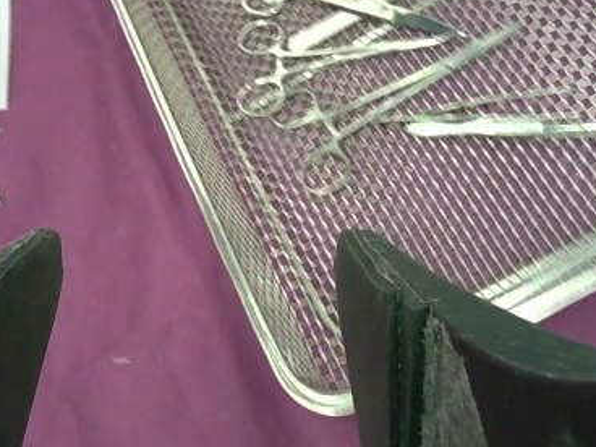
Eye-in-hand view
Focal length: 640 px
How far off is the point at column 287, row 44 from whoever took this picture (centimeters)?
Around 37.8 cm.
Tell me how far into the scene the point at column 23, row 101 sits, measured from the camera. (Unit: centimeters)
42.5 cm from the camera.
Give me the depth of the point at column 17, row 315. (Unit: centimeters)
Maybe 11.4 cm.
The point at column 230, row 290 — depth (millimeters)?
I'd say 350 mm.
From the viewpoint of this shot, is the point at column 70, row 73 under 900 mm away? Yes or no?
Yes
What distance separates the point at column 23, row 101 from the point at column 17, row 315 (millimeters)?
My estimate is 356 mm.
